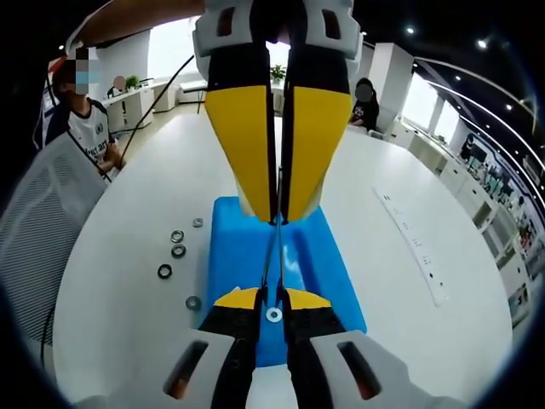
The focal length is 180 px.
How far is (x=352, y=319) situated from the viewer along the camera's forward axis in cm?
12.1

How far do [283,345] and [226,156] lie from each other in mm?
168

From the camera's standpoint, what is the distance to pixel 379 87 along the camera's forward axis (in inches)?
108.09

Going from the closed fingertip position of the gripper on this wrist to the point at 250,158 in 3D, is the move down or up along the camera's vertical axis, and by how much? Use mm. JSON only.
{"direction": "up", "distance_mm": 78}

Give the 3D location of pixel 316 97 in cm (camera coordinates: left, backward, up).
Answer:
(-1.4, -5.1, 3.7)

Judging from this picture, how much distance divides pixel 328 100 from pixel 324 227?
6.10 inches

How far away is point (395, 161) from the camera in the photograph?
0.563 metres

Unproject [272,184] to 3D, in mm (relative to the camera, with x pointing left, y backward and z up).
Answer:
(1, -61, 8)

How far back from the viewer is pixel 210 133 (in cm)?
45.9

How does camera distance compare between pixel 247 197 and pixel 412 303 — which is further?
pixel 412 303

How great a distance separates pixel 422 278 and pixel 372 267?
11.3cm

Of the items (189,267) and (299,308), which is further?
(189,267)

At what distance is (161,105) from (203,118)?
3852mm

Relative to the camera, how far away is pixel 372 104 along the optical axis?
1636mm

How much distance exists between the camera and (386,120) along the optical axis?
1801 mm

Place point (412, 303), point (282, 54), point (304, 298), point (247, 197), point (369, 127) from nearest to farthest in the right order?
1. point (247, 197)
2. point (304, 298)
3. point (412, 303)
4. point (369, 127)
5. point (282, 54)

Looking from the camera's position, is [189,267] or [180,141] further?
[180,141]

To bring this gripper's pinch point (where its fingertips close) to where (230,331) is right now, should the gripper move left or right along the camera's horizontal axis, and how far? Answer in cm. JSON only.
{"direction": "left", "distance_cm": 2.2}

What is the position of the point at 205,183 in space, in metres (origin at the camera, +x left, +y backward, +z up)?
(0.118, -0.292, 0.042)

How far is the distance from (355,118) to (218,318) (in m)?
2.341

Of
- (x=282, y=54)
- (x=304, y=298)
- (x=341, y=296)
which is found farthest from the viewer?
(x=282, y=54)

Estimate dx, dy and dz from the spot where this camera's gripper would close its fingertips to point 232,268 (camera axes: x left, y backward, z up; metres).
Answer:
(0.051, -0.064, -0.006)

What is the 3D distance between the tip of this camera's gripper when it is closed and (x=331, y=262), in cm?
6.9

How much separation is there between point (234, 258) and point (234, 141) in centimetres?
16.9

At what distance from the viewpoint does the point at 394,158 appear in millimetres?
583

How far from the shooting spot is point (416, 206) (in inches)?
14.06

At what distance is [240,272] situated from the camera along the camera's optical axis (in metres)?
0.188
